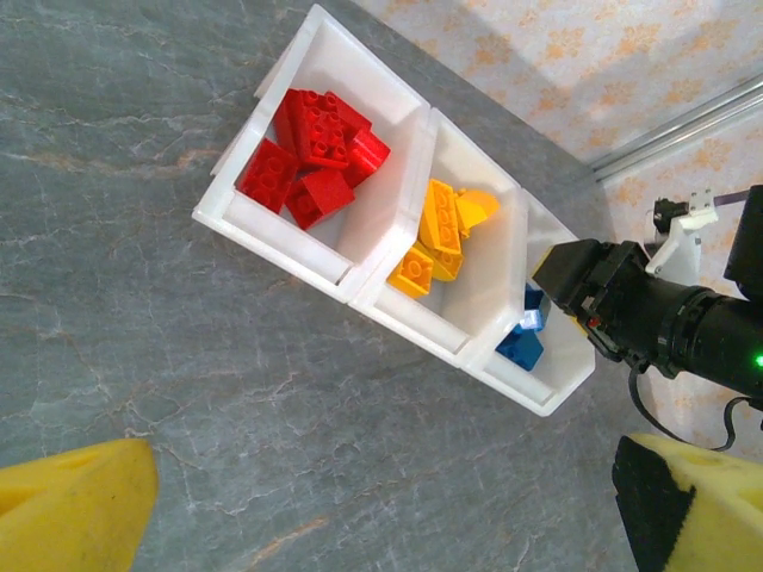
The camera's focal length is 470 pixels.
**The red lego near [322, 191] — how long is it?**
It's 0.048 meters long.

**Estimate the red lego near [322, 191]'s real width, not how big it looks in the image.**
It's about 0.034 meters across.

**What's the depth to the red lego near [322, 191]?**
Looks like 0.347 meters.

